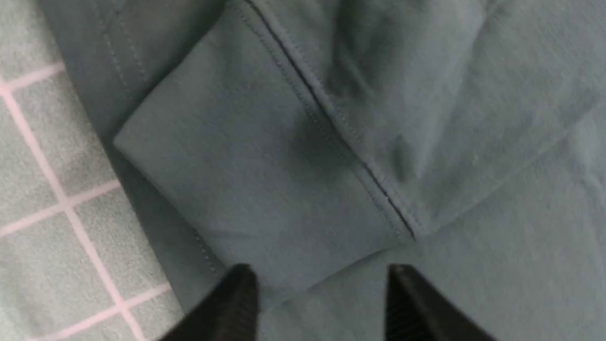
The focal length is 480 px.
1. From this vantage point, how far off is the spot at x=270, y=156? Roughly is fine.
About 17 cm
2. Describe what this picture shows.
A folded dark grey-green cloth with stitched seams lies on a light grey surface with a pink grid pattern, with two blurry black gripper fingers at the bottom edge.
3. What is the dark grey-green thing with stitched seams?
It is a piece of fabric, probably a garment.
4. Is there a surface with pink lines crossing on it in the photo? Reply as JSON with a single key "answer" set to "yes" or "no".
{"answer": "yes"}
